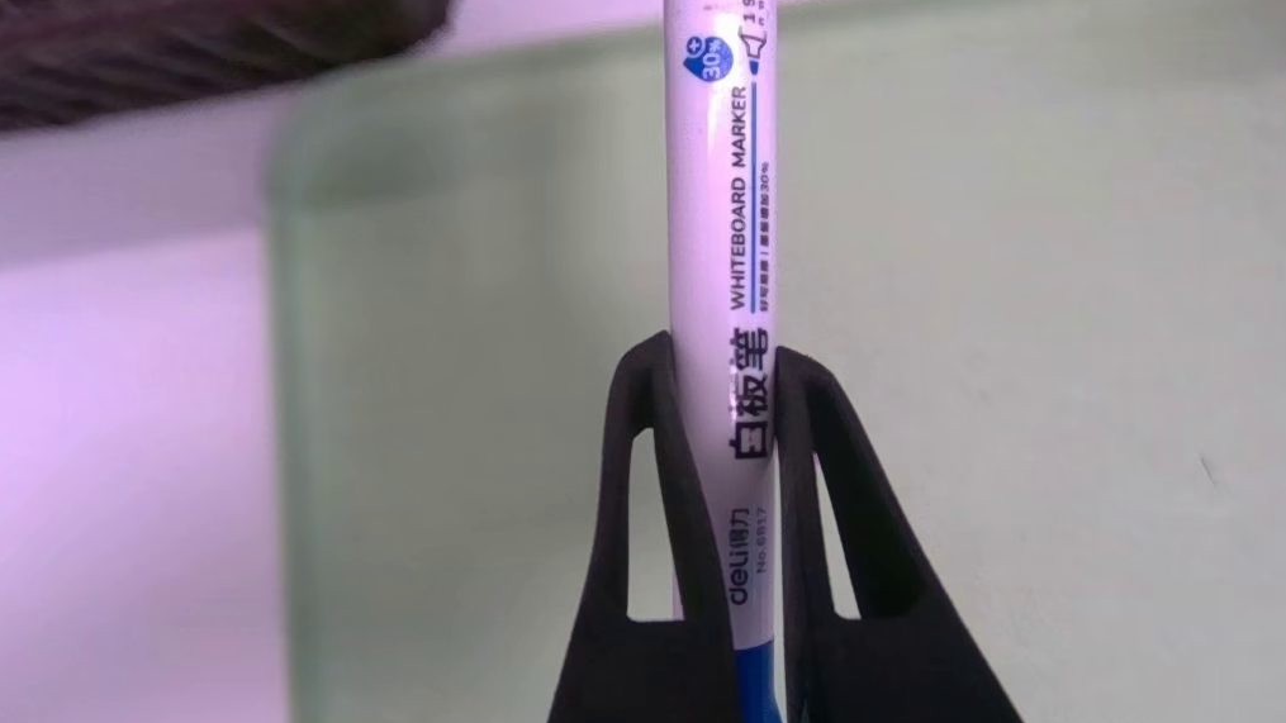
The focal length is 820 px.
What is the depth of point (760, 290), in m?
0.12
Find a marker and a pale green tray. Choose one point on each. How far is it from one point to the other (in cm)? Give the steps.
Marker: at (743, 48), depth ≈ 10.9 cm
Pale green tray: at (1130, 150), depth ≈ 24.4 cm
Gap across the image ≈ 13.3 cm
Depth gap = 24.4 - 10.9 = 13.5 cm
Total distance = sqrt(gap across the image^2 + depth gap^2) = sqrt(13.3^2 + 13.5^2) = 19.0 cm
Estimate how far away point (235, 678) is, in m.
0.26
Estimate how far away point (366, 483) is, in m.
0.26
